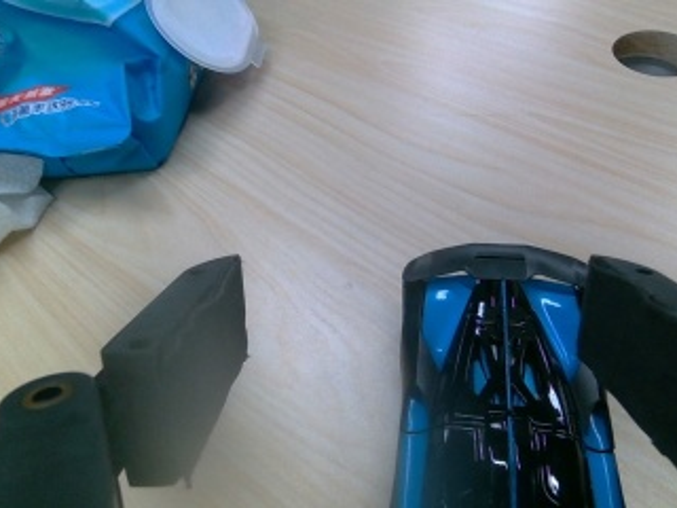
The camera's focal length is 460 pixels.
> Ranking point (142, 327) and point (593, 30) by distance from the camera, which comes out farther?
Point (593, 30)
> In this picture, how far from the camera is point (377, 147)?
24.7 cm
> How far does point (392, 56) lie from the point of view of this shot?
29.5 cm
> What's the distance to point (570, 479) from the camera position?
11.7 cm
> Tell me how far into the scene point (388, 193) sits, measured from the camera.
22.6 cm
